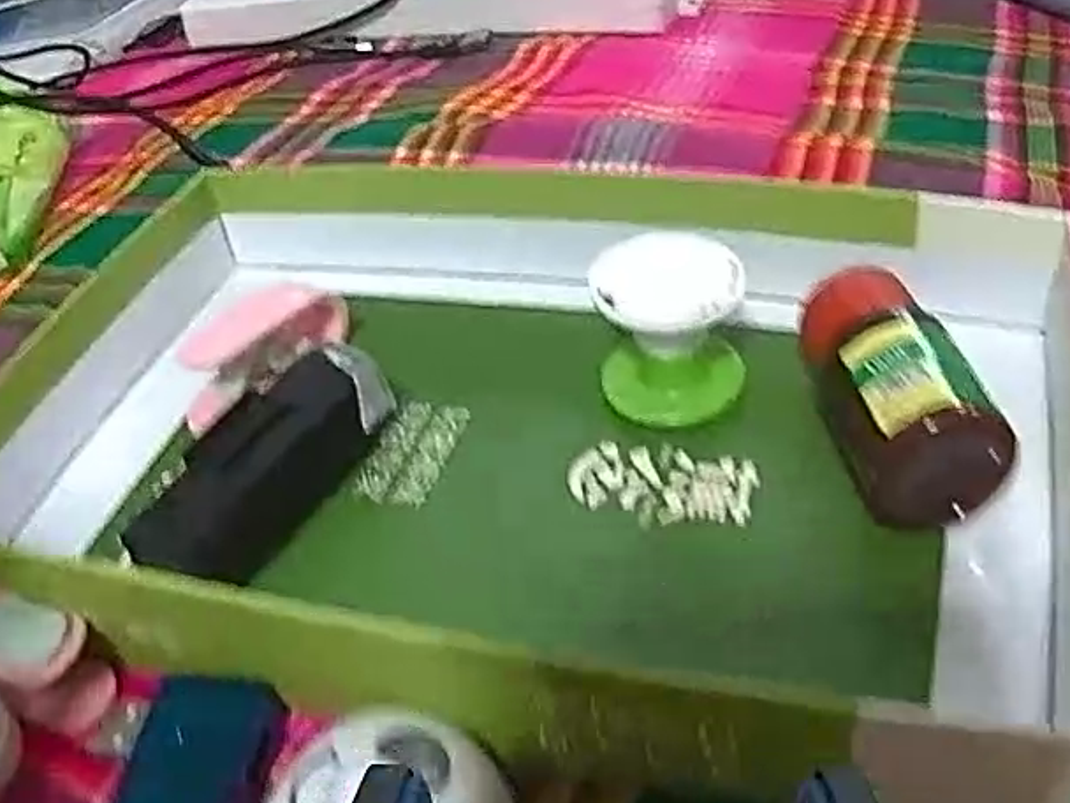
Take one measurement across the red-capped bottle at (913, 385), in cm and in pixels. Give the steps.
True size ≈ 3.1 cm
Opposite edges: (834, 440), (959, 354)
Size in the image = √((959 − 834)² + (440 − 354)²) = 152 px
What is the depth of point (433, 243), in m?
0.291
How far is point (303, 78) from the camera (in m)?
0.446
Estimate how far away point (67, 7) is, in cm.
58.5
